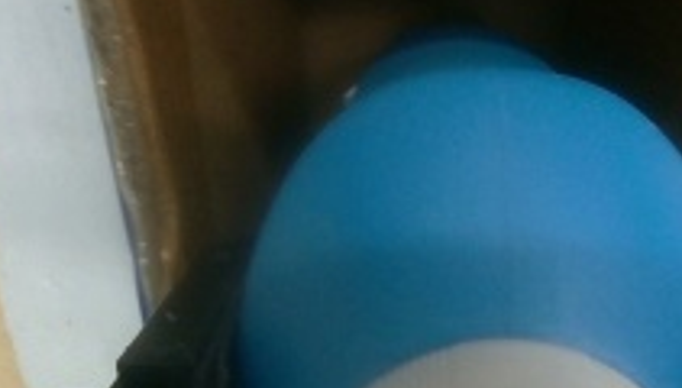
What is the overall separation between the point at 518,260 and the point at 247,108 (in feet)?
0.308

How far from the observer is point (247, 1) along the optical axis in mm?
159

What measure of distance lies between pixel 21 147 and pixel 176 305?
0.725 ft

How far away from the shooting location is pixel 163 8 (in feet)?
0.337

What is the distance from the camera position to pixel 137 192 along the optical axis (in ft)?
0.311

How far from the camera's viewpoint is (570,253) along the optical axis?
0.228ft

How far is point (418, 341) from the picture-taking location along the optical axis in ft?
0.222

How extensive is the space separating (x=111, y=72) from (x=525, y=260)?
0.055 meters

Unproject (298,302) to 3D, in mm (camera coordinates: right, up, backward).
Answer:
(-4, -12, -76)

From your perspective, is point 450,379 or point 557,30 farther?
point 557,30

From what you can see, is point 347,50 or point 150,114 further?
point 347,50

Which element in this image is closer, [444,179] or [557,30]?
[444,179]

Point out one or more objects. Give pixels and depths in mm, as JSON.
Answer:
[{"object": "bottle", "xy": [492, 257], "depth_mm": 69}]

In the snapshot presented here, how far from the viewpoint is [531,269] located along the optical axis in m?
0.068

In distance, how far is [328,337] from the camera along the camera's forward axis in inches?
2.86

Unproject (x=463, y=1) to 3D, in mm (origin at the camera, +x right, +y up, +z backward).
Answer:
(42, 64, -238)

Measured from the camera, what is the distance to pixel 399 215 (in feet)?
0.239

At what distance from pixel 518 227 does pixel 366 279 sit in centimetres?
1.6
